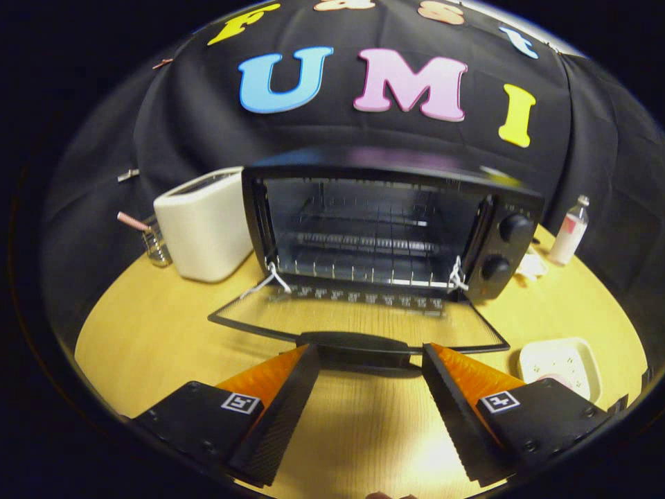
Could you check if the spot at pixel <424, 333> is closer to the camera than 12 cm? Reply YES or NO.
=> NO
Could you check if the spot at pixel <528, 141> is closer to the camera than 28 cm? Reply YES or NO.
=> NO
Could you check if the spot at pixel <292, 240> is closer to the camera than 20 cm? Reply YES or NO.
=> NO
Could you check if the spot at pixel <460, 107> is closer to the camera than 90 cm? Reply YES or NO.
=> YES
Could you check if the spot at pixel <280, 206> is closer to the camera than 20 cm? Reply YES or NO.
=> NO
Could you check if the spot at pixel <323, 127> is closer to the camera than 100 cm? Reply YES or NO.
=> YES
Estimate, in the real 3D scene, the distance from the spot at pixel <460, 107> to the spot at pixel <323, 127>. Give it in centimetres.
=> 44.8
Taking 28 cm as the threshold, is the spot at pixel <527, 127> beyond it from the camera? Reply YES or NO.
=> YES
